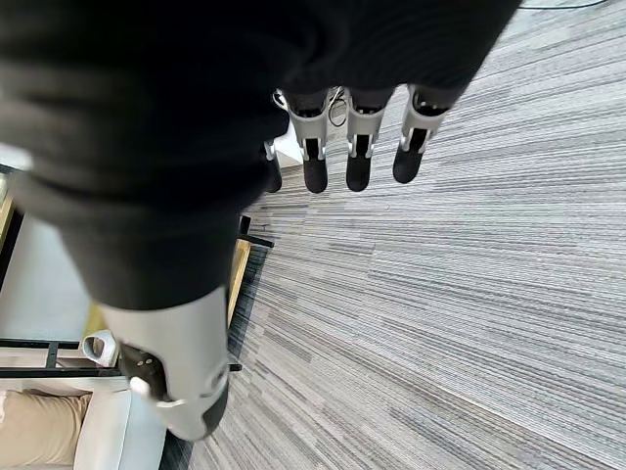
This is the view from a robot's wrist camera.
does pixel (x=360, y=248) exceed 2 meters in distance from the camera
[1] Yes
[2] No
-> 2
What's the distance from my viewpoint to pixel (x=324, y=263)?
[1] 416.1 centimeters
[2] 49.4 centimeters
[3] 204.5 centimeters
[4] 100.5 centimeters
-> 4
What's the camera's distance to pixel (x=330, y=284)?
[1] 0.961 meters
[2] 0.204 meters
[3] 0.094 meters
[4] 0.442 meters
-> 1
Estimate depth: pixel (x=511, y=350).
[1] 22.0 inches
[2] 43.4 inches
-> 1
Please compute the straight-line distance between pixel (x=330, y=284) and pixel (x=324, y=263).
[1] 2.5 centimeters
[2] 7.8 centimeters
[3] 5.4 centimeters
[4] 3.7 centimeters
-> 2
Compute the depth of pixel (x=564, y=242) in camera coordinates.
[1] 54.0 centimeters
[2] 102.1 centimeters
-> 1
